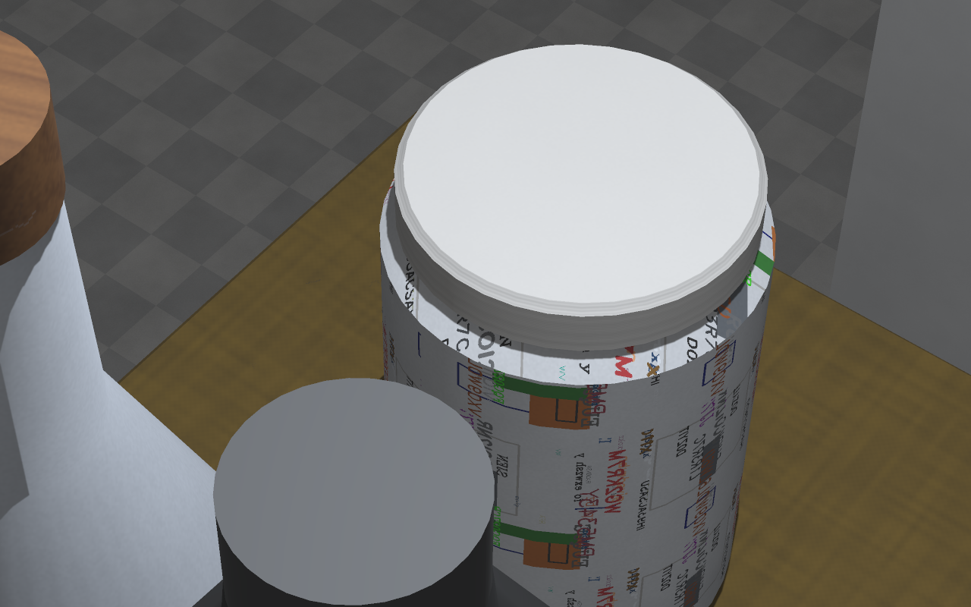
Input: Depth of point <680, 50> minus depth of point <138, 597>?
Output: 139.7 cm
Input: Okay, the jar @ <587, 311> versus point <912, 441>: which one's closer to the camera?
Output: The jar @ <587, 311>
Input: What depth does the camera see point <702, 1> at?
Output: 180.5 cm
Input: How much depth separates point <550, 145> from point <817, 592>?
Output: 9.1 cm
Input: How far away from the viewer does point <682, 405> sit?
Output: 53.9 cm
